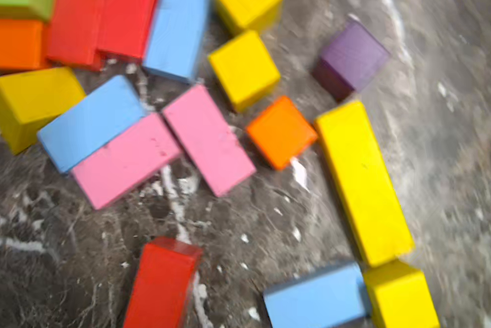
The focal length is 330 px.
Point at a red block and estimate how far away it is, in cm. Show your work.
Position in the image: (168, 258)
Edge pixels: (132, 293), (185, 307)
Span in the image = √((185 − 132)² + (307 − 293)²) = 55 px
Actual span ≈ 3.0 cm
Distance from the camera = focal length × actual span ÷ span in the image = 330 × 3.0 ÷ 55 = 18.0 cm
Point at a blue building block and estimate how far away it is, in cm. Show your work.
Position in the image: (109, 109)
Edge pixels: (48, 154), (134, 92)
Span in the image = √((134 − 48)² + (154 − 92)²) = 106 px
Actual span ≈ 6.2 cm
Distance from the camera = focal length × actual span ÷ span in the image = 330 × 6.2 ÷ 106 = 19.3 cm
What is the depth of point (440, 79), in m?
0.215
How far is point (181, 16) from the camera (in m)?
0.200
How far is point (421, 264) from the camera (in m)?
0.213
